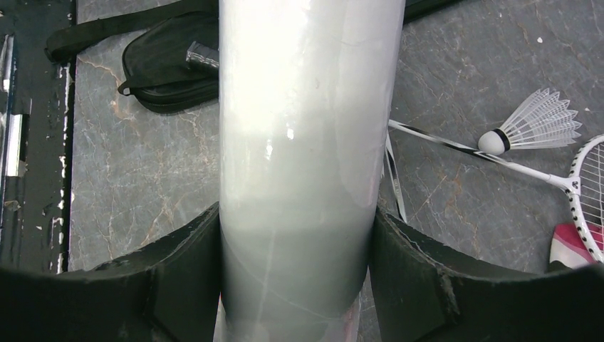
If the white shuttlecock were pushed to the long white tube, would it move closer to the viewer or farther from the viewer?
closer

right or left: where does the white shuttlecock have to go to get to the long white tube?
left

